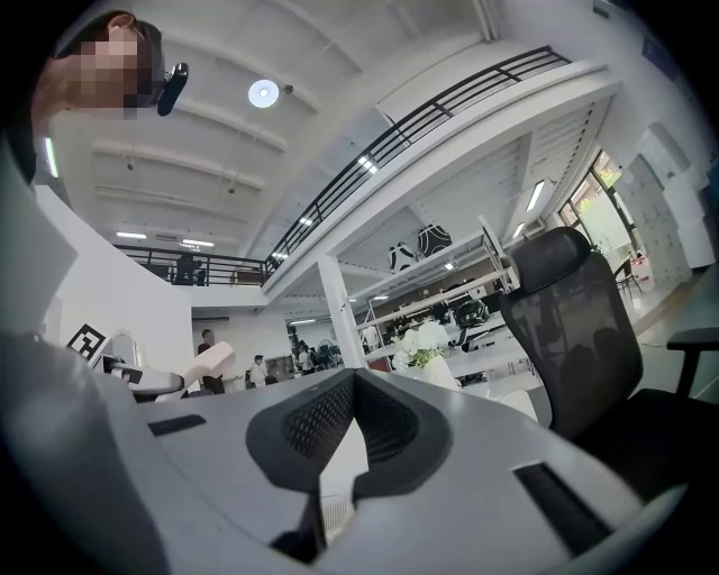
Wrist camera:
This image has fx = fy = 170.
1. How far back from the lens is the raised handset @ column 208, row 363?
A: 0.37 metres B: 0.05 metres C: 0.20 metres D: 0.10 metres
C
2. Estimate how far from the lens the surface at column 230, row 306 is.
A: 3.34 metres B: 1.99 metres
A
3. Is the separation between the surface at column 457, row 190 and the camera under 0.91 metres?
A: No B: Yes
A
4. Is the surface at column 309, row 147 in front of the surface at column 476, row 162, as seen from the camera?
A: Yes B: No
B
